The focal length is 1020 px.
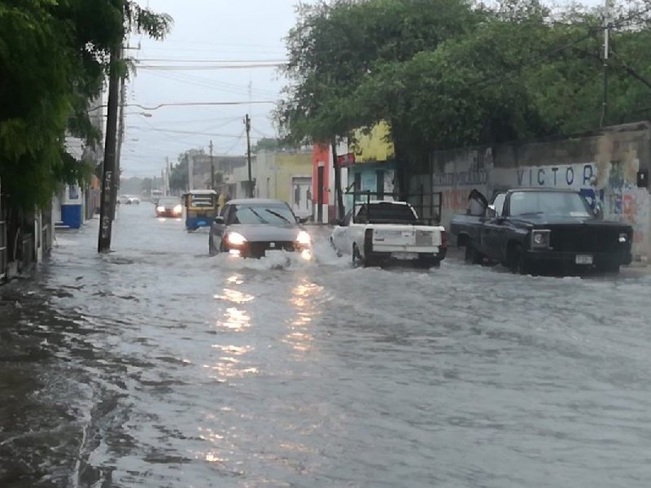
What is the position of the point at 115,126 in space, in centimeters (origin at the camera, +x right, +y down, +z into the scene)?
(-549, -307, 2653)

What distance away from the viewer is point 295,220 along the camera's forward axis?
23.0 meters

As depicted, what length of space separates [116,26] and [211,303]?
4502mm

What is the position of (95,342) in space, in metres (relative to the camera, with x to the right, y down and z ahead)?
(-2.62, 1.12, 11.57)

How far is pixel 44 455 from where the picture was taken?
6.62 m

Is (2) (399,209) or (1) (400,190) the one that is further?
(1) (400,190)

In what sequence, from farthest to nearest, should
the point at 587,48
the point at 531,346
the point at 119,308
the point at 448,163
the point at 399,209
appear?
the point at 448,163 > the point at 587,48 > the point at 399,209 > the point at 119,308 > the point at 531,346

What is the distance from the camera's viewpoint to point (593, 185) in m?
26.3

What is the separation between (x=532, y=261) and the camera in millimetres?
20281

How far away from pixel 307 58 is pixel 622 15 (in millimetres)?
10608

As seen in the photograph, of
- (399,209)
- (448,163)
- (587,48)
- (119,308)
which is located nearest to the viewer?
(119,308)

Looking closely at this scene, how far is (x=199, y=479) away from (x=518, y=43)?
1006 inches

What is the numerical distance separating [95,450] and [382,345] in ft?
17.1

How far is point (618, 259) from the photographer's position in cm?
2012

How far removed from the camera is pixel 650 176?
24.0 m

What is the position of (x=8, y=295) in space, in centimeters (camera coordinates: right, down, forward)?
(-491, 80, 1576)

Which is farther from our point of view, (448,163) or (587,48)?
(448,163)

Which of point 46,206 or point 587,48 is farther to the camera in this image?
point 587,48

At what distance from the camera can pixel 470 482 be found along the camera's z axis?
20.3ft

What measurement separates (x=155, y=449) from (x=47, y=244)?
19.4 metres

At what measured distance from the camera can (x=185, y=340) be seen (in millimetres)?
11719

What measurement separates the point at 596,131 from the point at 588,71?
505cm

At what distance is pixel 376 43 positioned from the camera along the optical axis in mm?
33750
